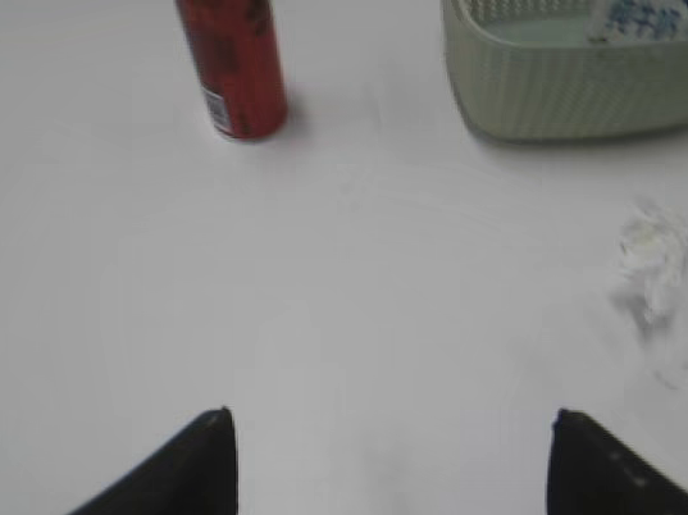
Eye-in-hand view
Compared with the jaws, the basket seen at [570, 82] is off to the right.
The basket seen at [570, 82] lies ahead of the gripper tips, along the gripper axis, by 12.8in.
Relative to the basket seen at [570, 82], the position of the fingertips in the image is lower.
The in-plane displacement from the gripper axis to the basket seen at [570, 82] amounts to 4.6in to the right and 2.2in up.
